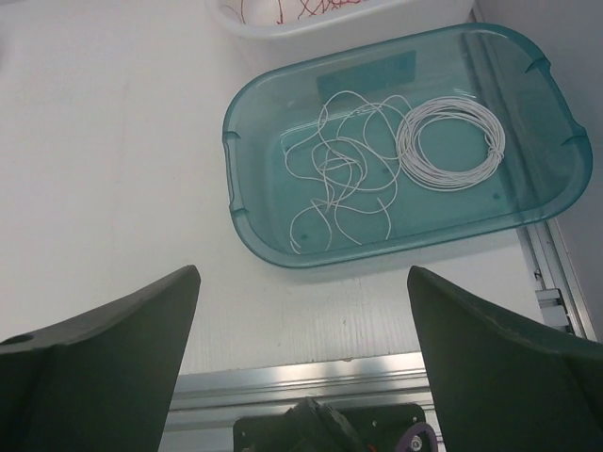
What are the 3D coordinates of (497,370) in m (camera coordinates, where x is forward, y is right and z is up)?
(0.080, 0.043, -0.031)

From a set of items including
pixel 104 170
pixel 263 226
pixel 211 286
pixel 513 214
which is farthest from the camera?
pixel 104 170

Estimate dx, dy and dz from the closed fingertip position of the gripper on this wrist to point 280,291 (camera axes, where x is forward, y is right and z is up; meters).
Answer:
(0.291, -0.025, -0.055)

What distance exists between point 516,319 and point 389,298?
34.0 centimetres

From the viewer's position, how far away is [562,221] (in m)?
0.421

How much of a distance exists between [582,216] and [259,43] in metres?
0.404

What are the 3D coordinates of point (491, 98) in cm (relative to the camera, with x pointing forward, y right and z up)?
(46.8, 24.2, 17.0)

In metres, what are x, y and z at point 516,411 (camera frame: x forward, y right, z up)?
(0.073, 0.043, -0.036)

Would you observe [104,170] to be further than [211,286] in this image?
Yes

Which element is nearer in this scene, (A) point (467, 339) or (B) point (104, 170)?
(A) point (467, 339)

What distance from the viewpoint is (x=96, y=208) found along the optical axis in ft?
1.692

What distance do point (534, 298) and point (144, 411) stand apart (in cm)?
42.2

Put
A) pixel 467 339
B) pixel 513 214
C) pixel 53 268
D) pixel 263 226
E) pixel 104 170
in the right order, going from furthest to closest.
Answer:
pixel 104 170, pixel 53 268, pixel 263 226, pixel 513 214, pixel 467 339

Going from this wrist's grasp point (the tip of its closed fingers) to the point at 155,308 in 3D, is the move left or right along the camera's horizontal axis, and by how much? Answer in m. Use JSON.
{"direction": "left", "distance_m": 0.042}

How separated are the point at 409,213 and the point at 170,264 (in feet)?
1.011

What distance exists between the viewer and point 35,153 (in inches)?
22.31

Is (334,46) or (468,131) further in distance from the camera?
(468,131)

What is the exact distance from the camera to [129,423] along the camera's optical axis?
0.093 m

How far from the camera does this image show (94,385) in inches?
3.05

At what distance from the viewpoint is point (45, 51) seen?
0.643 m

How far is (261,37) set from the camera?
0.385 m

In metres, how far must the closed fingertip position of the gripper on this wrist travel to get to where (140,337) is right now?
0.067

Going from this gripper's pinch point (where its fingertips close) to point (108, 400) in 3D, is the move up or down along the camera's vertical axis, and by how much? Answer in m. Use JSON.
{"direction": "down", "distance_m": 0.021}

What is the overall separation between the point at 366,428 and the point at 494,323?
0.341m

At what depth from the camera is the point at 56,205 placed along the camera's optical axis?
52.8cm

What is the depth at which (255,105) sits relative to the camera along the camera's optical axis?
45.4 cm

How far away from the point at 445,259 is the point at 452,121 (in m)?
0.186
